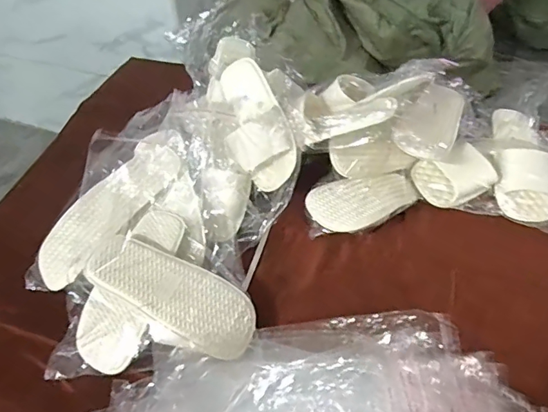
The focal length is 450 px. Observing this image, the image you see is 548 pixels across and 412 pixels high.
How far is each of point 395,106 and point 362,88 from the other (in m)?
0.14

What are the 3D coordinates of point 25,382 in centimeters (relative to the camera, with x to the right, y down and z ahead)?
(-33.4, 23.6, 63.0)

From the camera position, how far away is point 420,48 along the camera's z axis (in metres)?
1.70

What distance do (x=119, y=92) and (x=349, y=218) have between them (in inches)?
24.32

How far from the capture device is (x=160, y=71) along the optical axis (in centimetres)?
105.8

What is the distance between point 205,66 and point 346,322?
1.833ft

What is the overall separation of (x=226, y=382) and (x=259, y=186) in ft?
0.97

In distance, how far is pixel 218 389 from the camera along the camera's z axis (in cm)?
58.1

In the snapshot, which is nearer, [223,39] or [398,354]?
[398,354]

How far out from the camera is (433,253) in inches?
28.98

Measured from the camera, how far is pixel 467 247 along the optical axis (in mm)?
728

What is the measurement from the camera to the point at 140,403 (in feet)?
1.87

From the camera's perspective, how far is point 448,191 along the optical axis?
2.570 ft

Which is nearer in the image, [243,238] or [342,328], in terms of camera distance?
[342,328]

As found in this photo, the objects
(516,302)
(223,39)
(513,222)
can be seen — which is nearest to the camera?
(516,302)

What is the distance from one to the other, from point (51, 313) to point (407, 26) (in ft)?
4.97

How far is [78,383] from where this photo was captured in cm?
60.8

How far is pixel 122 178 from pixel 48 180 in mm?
244

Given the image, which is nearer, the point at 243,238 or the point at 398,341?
the point at 398,341

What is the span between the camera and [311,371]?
0.57m

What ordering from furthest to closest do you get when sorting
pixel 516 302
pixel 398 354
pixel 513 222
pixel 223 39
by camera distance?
pixel 223 39 → pixel 513 222 → pixel 516 302 → pixel 398 354

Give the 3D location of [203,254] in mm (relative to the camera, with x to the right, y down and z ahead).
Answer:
(-107, 72, 691)

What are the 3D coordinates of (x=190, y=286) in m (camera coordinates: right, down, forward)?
(-0.116, 0.112, 0.639)
